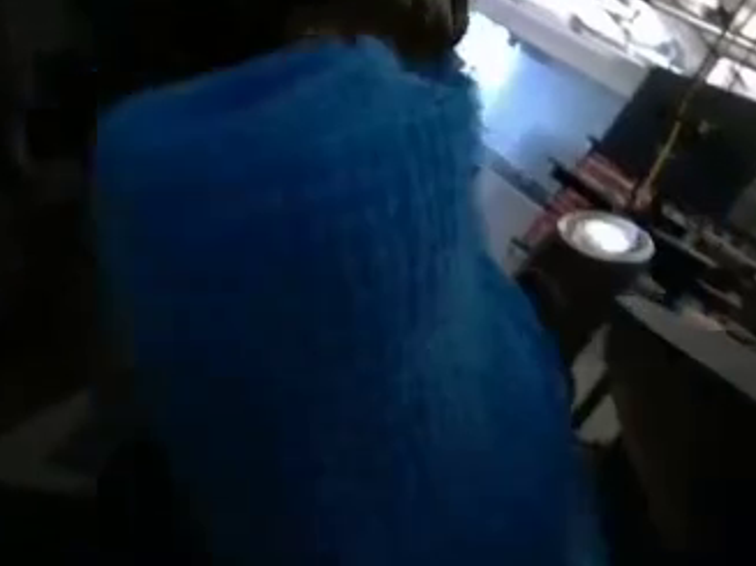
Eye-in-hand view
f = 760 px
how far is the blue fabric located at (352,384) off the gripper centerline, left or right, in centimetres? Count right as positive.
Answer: -1.1
